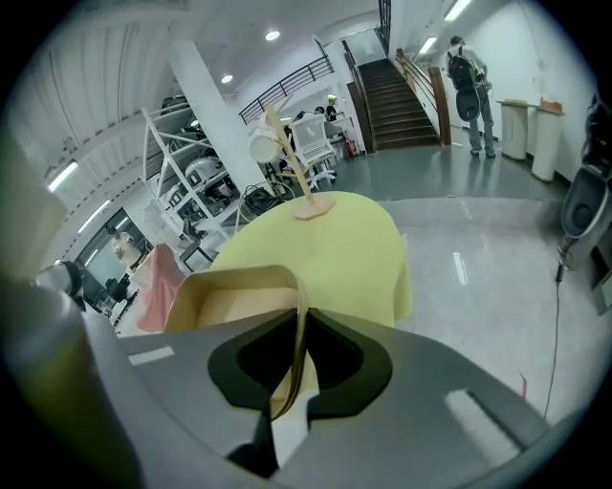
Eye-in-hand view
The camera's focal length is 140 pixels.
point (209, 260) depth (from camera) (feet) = 6.4
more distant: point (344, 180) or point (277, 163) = point (277, 163)
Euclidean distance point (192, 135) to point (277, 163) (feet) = 4.3
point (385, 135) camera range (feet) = 6.7
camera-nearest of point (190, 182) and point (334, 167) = point (190, 182)
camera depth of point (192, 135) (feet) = 3.3
